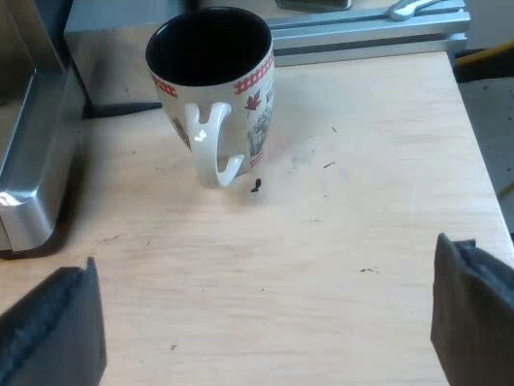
Give the position of the mug in the camera frame (x right, y down, z forward), in cm.
-2.0, -4.8, 36.2
